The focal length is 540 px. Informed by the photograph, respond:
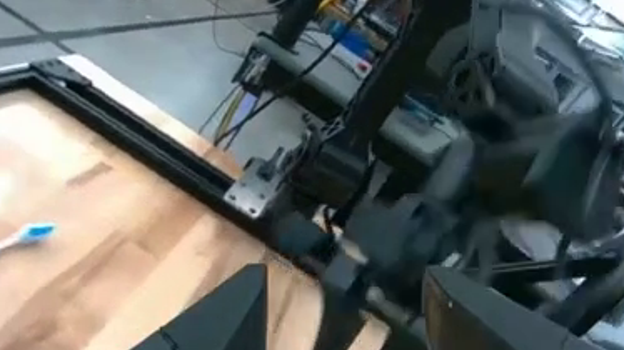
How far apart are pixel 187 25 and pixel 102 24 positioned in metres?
1.135

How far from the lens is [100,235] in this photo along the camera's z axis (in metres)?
0.515

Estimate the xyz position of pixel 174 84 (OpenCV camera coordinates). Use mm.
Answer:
(-847, -556, 3313)

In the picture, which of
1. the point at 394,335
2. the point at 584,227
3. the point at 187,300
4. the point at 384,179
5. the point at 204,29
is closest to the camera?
the point at 584,227

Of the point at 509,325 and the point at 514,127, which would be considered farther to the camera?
the point at 514,127

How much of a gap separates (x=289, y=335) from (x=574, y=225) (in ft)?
1.128

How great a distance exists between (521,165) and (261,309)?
0.832 feet

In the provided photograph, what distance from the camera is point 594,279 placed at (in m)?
0.641

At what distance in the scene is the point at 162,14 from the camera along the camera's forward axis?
433.0cm

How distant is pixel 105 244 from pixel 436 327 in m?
0.468

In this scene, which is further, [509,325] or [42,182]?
[42,182]

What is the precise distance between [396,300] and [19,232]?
32.5cm

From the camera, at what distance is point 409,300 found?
0.337 metres

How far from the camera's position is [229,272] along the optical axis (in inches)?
23.19

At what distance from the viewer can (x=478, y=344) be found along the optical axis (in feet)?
0.264

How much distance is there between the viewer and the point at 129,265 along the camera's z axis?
0.503 metres

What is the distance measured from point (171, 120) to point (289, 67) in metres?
0.256

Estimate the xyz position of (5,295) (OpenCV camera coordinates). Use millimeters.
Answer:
(-231, 91, 396)

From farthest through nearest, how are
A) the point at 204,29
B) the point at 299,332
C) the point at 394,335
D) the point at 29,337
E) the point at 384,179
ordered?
the point at 204,29 > the point at 384,179 > the point at 299,332 > the point at 29,337 > the point at 394,335

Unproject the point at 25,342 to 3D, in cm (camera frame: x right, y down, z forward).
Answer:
(-20.4, 12.0, 37.4)

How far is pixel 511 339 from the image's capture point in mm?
73

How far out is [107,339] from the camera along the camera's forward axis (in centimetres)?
41.8

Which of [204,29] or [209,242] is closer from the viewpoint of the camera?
[209,242]
